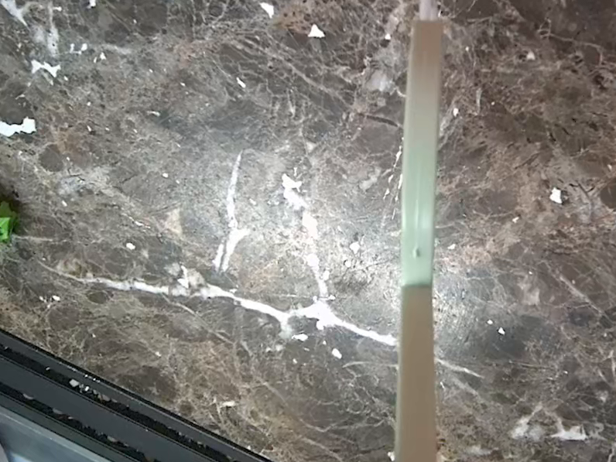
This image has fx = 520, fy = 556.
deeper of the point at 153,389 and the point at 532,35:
The point at 153,389.
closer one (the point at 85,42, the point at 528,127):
The point at 528,127.
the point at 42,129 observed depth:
13.9 inches.
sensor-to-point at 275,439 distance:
14.1 inches.
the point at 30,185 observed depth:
14.5 inches.
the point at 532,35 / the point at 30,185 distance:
12.4 inches.
